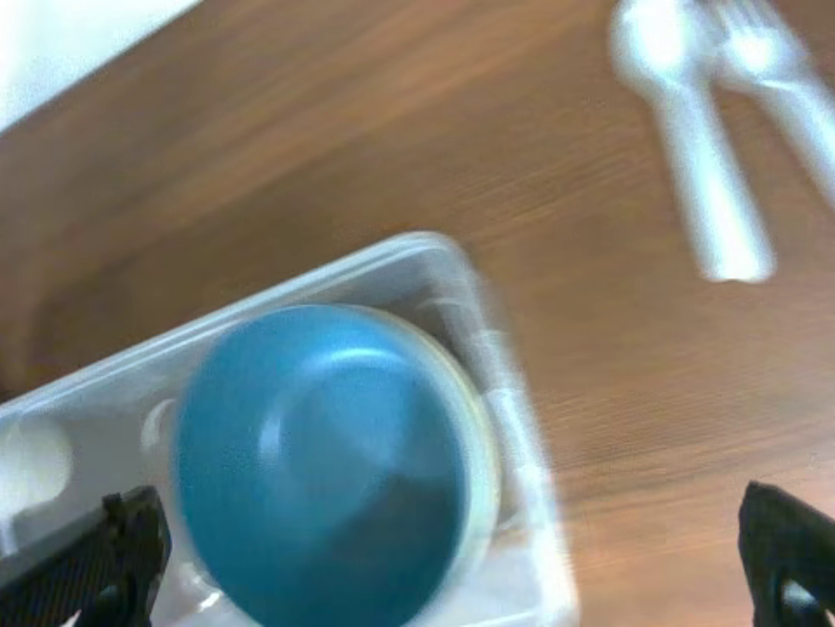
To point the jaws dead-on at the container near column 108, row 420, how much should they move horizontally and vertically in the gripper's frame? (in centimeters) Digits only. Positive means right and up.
[-24.8, -17.6]
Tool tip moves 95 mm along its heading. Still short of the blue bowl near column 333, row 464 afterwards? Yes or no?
yes
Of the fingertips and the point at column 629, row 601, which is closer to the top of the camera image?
the fingertips
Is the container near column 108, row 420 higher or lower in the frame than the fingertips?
higher
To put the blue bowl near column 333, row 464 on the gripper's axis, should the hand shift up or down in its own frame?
down
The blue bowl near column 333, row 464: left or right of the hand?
left
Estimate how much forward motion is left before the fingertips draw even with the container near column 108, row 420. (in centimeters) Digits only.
27.3
